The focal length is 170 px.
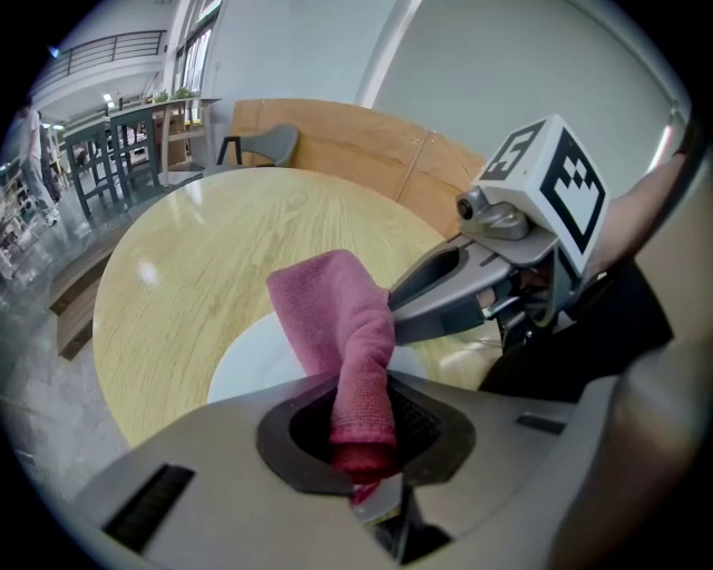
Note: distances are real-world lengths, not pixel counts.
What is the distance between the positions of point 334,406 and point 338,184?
45.0 cm

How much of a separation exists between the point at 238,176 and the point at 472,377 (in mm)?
507

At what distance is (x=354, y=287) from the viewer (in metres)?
0.124

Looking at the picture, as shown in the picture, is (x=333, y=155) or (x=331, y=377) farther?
(x=333, y=155)

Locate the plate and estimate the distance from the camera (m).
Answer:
(253,359), 0.095 m

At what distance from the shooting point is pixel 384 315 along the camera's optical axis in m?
0.113

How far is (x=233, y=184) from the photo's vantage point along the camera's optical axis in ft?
0.788

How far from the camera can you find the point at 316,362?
0.115 m

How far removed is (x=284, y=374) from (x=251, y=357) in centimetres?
2.5

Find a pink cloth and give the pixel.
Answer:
(338, 322)

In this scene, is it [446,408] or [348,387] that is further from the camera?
[348,387]

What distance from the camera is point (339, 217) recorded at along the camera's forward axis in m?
0.268

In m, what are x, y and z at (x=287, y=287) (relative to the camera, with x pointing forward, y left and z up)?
(0.121, 0.052, -0.002)

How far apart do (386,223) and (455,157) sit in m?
0.677

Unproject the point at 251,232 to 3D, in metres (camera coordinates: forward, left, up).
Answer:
(0.180, 0.130, 0.065)

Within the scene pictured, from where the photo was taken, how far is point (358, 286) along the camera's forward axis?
0.124m

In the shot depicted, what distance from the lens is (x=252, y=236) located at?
176 millimetres

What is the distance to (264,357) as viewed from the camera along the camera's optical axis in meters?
0.099

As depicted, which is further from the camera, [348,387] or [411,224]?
[411,224]
